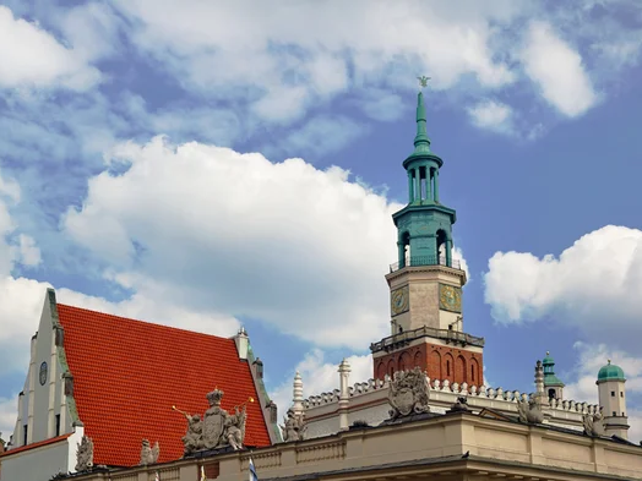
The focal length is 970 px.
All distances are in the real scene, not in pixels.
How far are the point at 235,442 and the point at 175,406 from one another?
53.3 ft

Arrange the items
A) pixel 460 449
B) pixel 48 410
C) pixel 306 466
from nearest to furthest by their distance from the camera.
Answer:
pixel 460 449
pixel 306 466
pixel 48 410

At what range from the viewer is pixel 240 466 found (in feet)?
110

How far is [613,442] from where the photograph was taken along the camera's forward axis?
1207 inches

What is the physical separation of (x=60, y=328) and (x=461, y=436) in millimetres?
28906

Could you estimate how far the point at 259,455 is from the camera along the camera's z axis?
32882 mm

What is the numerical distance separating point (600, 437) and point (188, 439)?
15524mm

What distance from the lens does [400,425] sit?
2780cm

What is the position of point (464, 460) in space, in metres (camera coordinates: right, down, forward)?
(3.71, 5.68, 25.00)

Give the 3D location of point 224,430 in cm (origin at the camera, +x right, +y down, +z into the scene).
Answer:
(-357, 706, 3593)

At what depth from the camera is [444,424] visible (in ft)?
86.5

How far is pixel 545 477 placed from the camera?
26.9 meters

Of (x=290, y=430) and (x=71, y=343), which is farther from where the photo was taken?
(x=71, y=343)

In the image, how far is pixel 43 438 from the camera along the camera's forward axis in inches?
1893

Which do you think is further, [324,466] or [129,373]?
[129,373]

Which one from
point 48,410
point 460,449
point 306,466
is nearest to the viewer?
point 460,449

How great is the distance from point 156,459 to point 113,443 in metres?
7.94

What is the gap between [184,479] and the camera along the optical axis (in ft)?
117

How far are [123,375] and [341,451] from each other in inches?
915

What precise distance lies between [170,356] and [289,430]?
71.4ft

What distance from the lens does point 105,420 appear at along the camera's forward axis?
47276mm

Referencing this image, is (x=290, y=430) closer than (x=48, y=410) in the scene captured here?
Yes

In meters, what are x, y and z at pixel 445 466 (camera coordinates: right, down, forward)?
(3.26, 5.95, 25.46)
